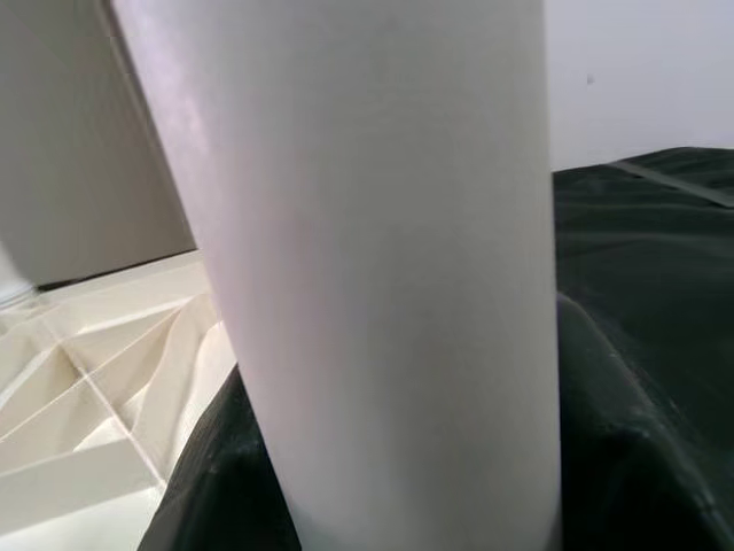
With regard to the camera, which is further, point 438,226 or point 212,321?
point 212,321

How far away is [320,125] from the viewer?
0.164 ft

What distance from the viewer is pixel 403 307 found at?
0.056 metres

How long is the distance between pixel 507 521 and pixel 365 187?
0.140 ft

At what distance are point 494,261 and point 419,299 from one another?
10 millimetres

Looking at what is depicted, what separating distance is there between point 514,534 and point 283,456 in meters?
0.029

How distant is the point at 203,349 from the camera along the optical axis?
1.115 feet

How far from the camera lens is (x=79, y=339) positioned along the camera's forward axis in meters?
0.361

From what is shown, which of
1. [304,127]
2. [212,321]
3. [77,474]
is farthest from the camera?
[212,321]

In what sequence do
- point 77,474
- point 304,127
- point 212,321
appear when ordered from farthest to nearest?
1. point 212,321
2. point 77,474
3. point 304,127

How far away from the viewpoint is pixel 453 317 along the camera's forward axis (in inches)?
2.24

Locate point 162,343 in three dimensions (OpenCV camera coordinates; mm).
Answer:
(-153, 54, 344)

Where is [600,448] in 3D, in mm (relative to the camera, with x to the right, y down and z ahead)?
(28, 21, 55)

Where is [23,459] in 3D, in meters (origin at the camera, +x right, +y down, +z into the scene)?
(-0.179, 0.098, 0.241)

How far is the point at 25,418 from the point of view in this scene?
0.934ft

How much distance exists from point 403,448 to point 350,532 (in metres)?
0.013

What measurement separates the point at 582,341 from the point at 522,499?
0.024 metres

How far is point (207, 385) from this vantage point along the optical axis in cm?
29.4

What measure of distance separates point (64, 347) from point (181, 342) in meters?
0.095

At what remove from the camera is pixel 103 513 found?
0.208 meters

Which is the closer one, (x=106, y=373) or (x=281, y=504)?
(x=281, y=504)

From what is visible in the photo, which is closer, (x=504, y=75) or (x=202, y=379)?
(x=504, y=75)

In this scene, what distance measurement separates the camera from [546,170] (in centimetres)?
6.0
